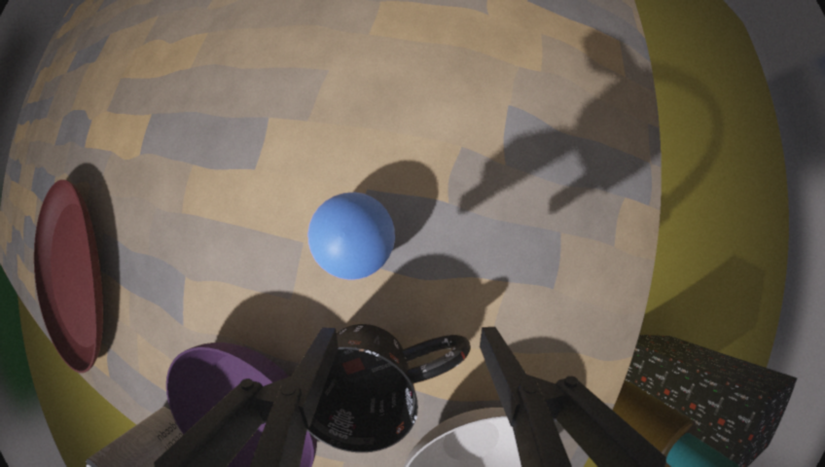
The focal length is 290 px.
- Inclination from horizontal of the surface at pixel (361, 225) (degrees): 24
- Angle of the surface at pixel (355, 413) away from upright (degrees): 5
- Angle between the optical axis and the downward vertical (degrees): 2
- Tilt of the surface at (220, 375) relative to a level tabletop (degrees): 0
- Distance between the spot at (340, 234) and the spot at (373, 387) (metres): 0.132
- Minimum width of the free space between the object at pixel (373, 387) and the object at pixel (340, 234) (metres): 0.036
